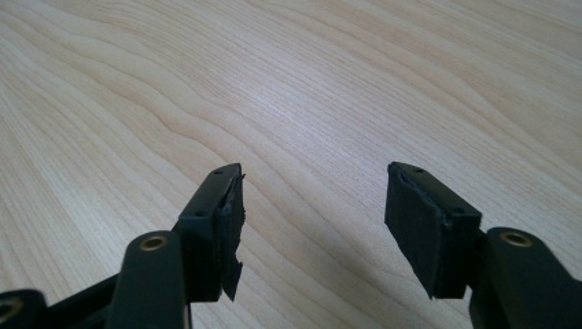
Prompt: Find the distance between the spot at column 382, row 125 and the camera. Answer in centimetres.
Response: 16.2

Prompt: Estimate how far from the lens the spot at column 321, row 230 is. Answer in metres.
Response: 0.142

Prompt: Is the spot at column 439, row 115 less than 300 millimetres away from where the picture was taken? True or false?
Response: true

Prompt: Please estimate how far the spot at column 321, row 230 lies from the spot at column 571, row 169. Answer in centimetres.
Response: 12.4

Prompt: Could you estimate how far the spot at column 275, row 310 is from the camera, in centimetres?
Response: 13.0

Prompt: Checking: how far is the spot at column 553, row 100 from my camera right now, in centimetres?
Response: 15.8

